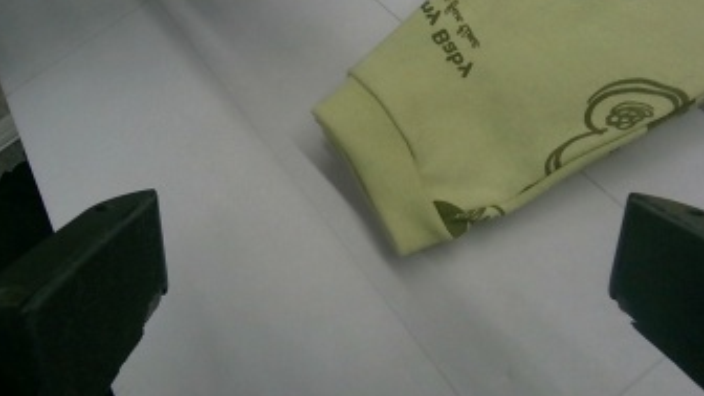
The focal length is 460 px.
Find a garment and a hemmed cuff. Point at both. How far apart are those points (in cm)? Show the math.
Garment: at (585, 26), depth ≈ 17.6 cm
Hemmed cuff: at (363, 133), depth ≈ 17.0 cm
Difference across the image ≈ 9.7 cm
Depth difference = 17.6 - 17.0 = 0.6 cm
Straight-line distance = √(difference across the image² + depth difference²) = √(9.7² + 0.6²) = 9.7 cm
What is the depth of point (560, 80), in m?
0.17
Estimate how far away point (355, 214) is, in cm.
19.2
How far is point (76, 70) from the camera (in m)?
0.27
